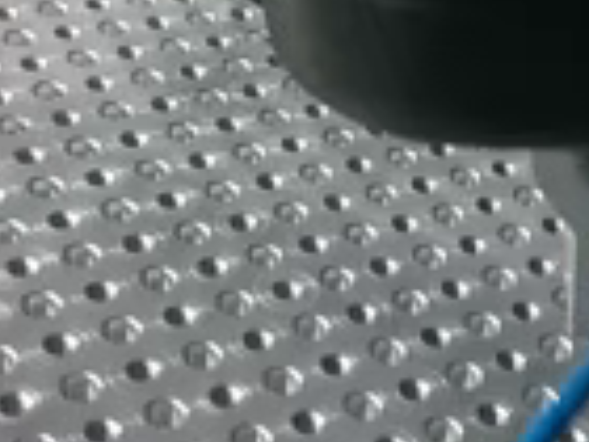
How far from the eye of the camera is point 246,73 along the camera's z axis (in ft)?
1.348

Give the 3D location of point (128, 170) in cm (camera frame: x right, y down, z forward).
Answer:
(-4.5, -1.4, 36.7)

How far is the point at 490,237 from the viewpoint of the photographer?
1.184 ft

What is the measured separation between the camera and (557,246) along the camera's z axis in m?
0.362

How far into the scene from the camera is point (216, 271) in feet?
1.125

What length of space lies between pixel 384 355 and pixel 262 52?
5.32 inches

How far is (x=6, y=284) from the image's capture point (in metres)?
0.327

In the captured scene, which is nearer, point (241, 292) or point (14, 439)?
point (14, 439)

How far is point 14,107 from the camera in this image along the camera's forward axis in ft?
1.257

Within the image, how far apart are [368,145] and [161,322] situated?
0.321 feet

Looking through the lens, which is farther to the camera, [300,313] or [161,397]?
[300,313]

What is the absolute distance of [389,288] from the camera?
34.0 centimetres

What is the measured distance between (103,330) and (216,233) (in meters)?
0.045

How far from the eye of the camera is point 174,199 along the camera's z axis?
361mm

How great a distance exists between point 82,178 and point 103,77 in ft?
0.165

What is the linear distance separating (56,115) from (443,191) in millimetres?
112

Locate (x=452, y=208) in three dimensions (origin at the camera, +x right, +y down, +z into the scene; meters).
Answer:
(0.045, -0.004, 0.371)

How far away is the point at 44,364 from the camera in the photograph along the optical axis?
12.13 inches

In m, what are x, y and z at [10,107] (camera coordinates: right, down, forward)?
(-0.079, -0.032, 0.383)

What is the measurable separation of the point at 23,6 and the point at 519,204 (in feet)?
0.554
